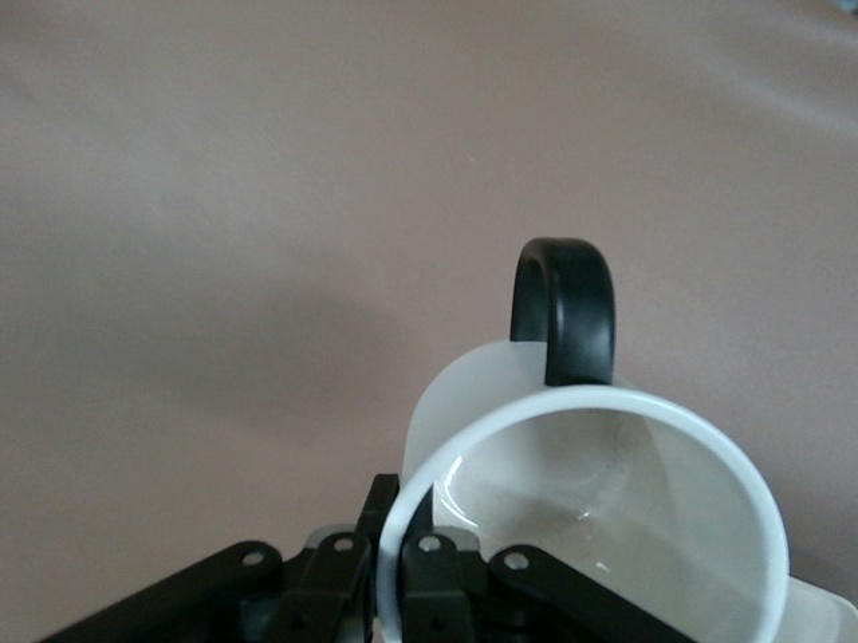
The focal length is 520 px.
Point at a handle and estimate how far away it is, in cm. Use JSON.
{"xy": [565, 291], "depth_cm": 12.3}
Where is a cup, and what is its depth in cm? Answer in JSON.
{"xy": [561, 461], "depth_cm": 19.2}
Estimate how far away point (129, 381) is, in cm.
37.5
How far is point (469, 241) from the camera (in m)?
0.380
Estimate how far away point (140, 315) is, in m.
0.373
